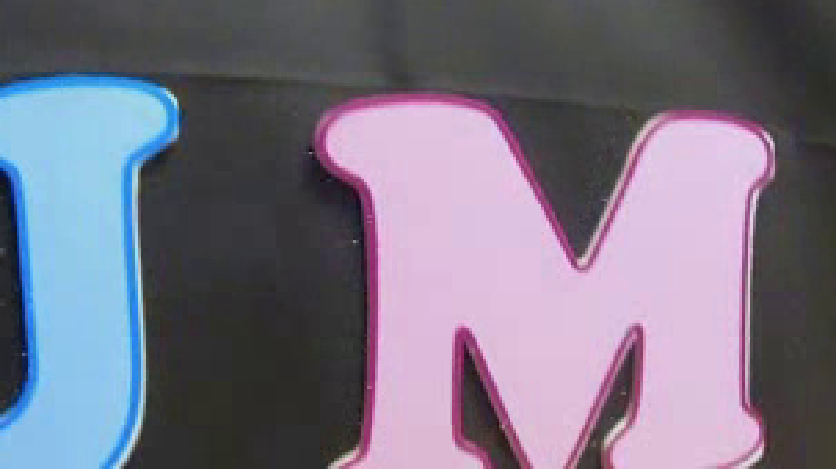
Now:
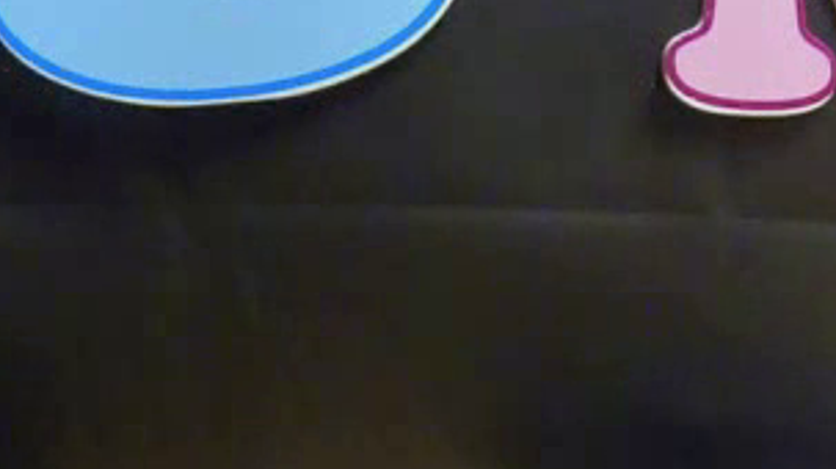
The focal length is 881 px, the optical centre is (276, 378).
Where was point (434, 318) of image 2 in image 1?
out of view
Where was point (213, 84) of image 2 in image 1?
out of view
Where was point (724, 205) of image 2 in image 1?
out of view
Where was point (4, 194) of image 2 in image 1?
out of view
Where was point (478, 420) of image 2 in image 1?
out of view
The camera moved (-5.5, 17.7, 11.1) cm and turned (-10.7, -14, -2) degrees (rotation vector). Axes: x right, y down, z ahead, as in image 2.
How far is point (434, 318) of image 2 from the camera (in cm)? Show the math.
Same point in image 1: out of view, so can't triangulate
Depth by eye ≈ 53.6 cm
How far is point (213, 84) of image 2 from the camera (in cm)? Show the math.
Same point in image 1: out of view, so can't triangulate
Depth by eye ≈ 47.7 cm
